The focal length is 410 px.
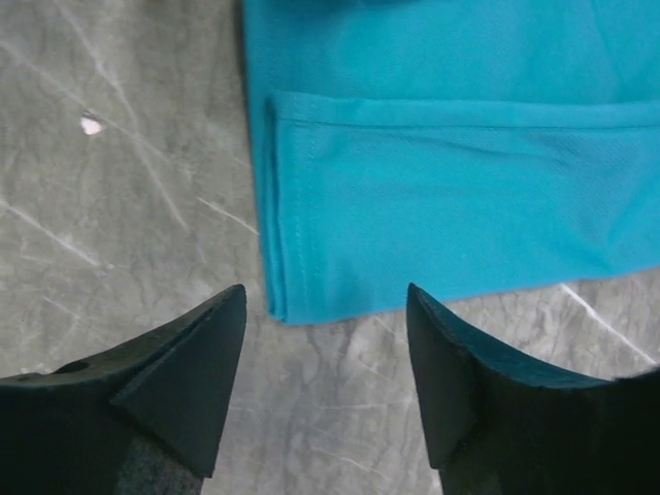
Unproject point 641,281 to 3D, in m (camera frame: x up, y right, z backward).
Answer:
(-0.020, 0.167, -0.221)

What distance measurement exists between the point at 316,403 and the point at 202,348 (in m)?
0.112

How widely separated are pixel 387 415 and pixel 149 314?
0.417 ft

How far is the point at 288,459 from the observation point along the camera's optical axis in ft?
0.672

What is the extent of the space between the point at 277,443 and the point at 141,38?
19.2 centimetres

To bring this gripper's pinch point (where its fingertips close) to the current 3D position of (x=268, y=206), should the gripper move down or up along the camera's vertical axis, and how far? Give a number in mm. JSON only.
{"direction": "up", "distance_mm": 35}

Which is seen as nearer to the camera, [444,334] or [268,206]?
[444,334]

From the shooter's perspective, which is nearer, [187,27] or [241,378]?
[187,27]

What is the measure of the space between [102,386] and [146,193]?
0.123 meters

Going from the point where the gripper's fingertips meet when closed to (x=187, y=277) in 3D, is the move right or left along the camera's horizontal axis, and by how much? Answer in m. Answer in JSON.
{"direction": "left", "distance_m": 0.061}

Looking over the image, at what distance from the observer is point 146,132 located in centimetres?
16.4

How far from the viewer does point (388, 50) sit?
0.172m

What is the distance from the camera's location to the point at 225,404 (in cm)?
12.6

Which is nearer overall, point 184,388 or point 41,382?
point 41,382

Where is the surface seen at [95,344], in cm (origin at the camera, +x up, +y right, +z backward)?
(-4.4, -10.7, -17.7)

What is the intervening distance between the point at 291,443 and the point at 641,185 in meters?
0.221

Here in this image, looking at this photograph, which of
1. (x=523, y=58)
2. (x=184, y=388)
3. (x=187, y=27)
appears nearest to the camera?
(x=184, y=388)

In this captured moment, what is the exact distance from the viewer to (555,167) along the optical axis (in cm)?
19.4

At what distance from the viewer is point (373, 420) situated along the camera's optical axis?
0.209 metres

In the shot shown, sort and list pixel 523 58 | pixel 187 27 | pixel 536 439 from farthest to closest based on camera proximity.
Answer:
pixel 523 58
pixel 187 27
pixel 536 439

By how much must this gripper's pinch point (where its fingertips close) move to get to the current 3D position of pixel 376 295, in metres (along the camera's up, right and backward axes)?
(-0.005, 0.024, -0.043)

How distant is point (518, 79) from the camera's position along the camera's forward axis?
184mm

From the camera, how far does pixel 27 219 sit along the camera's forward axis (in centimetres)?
16.3

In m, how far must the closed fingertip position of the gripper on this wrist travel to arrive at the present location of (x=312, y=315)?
0.042

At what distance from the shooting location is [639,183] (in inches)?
8.03

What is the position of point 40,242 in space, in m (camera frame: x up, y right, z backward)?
(0.001, -0.122, -0.165)

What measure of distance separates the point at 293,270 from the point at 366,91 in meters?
0.084
